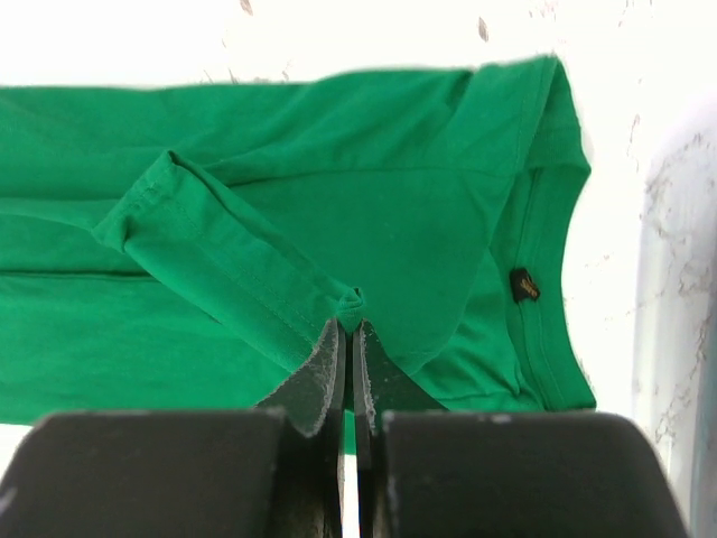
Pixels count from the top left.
The spot at x=397, y=104 nearer to the lens than the spot at x=98, y=308? Reply YES or NO. -> YES
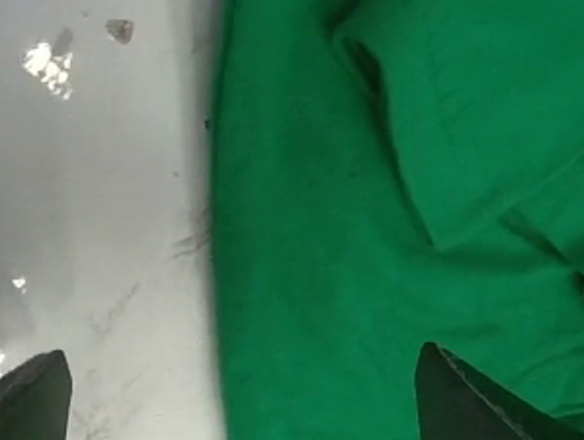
The spot at x=243, y=347 nearer to the lens than the spot at x=139, y=208? Reply YES or NO. -> NO
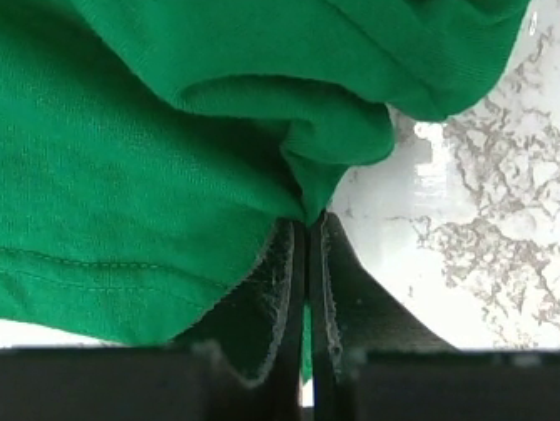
The spot at x=161, y=136 nearer to the lens than the spot at x=547, y=400? Reply YES or NO. -> NO
